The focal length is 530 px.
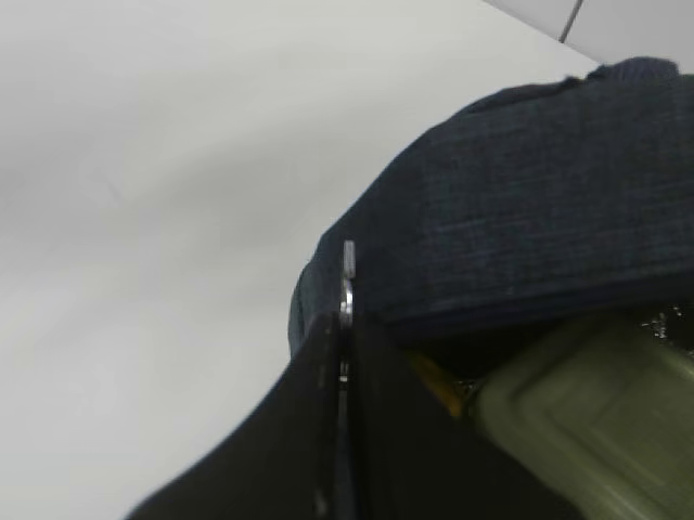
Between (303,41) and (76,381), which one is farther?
(303,41)

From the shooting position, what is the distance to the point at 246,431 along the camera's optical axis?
0.246 feet

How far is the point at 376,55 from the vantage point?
20.46 inches

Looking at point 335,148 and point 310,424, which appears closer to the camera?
point 310,424

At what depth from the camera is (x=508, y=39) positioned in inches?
21.79

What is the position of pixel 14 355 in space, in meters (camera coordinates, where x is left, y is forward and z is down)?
(0.187, 0.300, 0.065)

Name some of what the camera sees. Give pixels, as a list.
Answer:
- lunch box (585, 417)

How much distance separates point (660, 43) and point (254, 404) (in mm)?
472

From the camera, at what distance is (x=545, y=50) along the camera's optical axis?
0.543 meters

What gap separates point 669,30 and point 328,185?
34.2 cm

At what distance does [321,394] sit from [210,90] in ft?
1.406

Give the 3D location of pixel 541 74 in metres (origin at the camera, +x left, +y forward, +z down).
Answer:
(-0.184, 0.513, -0.159)

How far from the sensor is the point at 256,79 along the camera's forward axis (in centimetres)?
48.1

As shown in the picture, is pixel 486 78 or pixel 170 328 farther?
pixel 486 78

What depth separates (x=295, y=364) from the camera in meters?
0.094

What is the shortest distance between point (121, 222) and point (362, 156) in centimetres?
18.3

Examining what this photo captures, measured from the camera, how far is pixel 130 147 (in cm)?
41.3

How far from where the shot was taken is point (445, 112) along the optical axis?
1.529ft
